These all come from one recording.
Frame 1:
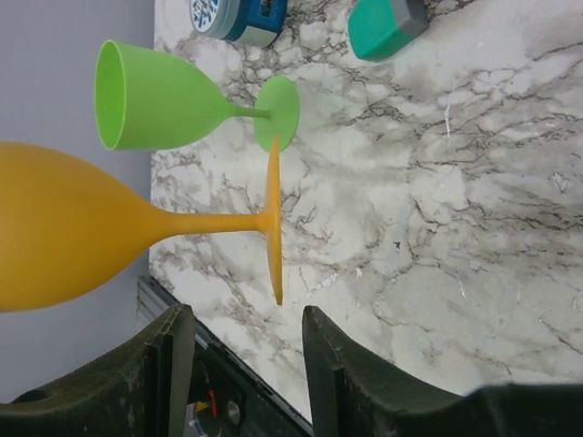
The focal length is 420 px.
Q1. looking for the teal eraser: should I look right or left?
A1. Right.

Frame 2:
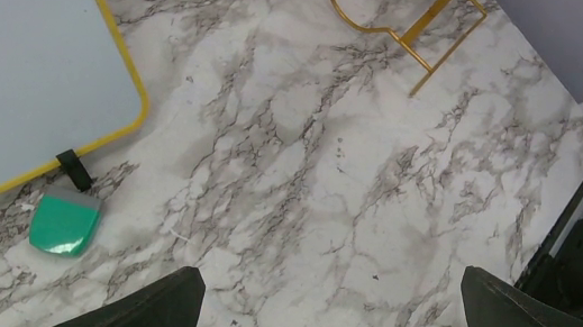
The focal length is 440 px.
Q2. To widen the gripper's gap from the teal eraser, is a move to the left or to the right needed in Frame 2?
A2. Right.

